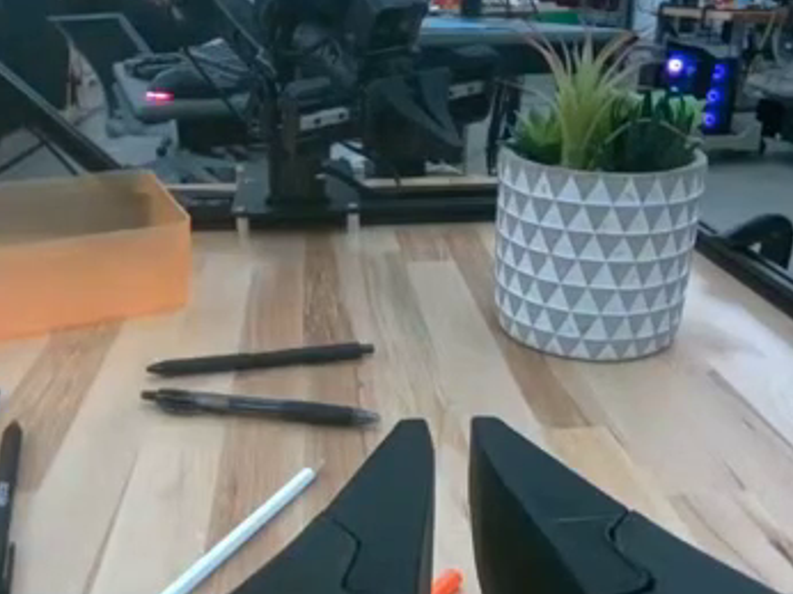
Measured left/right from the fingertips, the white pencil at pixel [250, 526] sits 69 mm left.
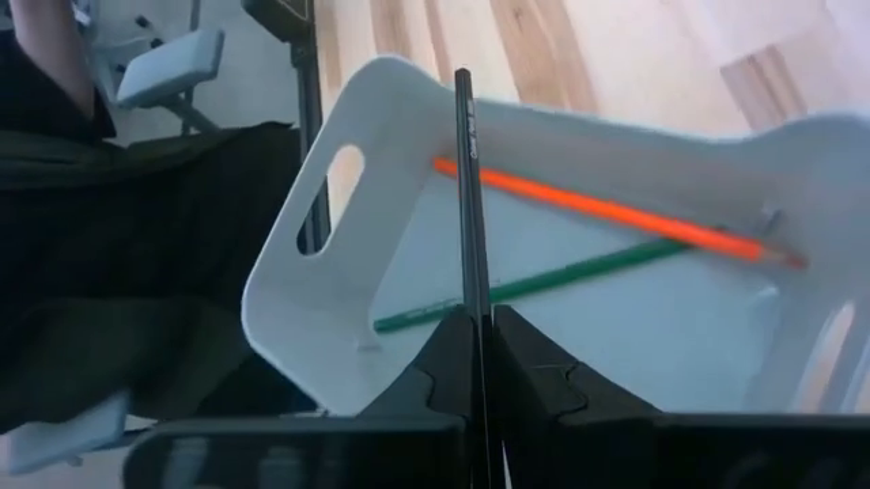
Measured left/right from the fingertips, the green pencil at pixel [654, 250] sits 86 mm right.
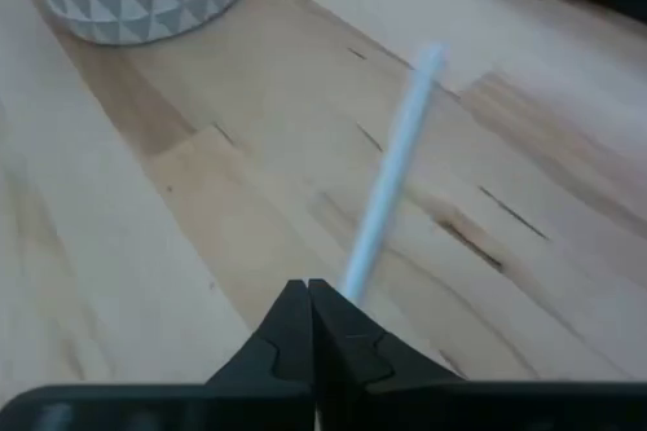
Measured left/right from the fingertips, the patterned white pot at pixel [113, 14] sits 90 mm left.
